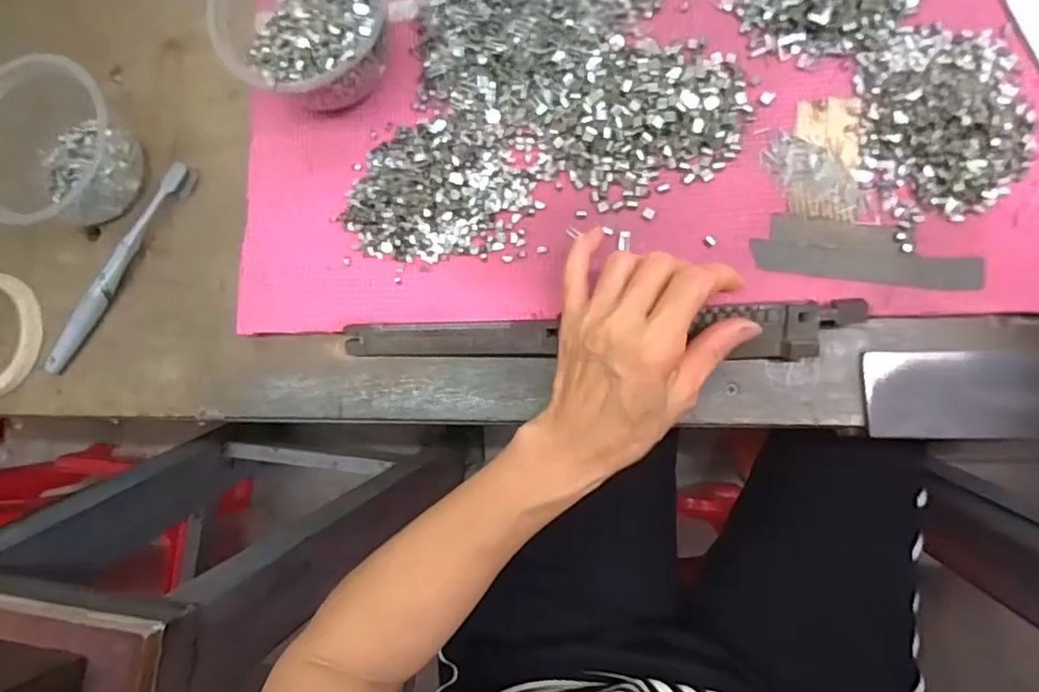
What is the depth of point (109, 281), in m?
0.423
